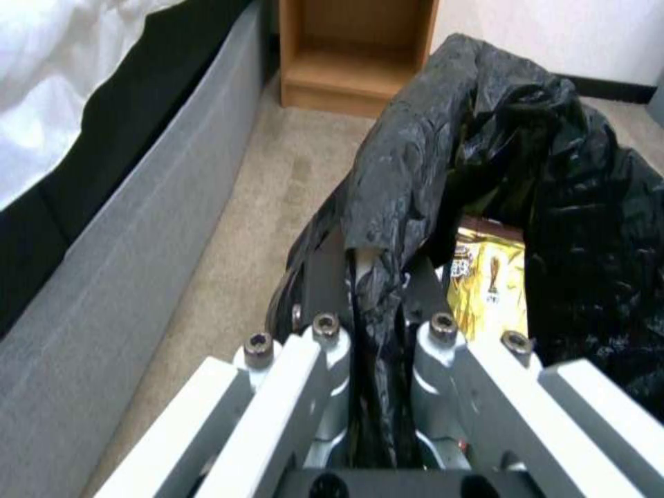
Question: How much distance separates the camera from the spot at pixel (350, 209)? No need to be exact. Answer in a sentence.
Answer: The depth is 11 centimeters.

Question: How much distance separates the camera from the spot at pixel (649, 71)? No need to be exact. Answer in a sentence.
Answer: The depth is 111 centimeters.

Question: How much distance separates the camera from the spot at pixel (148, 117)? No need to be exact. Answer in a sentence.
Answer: The depth is 49 centimeters.

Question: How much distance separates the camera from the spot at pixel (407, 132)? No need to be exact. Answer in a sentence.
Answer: The depth is 12 centimeters.

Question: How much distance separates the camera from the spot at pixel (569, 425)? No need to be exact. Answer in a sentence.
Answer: The depth is 6 centimeters.

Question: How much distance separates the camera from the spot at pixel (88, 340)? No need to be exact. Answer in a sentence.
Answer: The depth is 37 centimeters.

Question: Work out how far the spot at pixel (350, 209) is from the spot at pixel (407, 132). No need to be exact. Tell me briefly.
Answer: ~3 centimeters

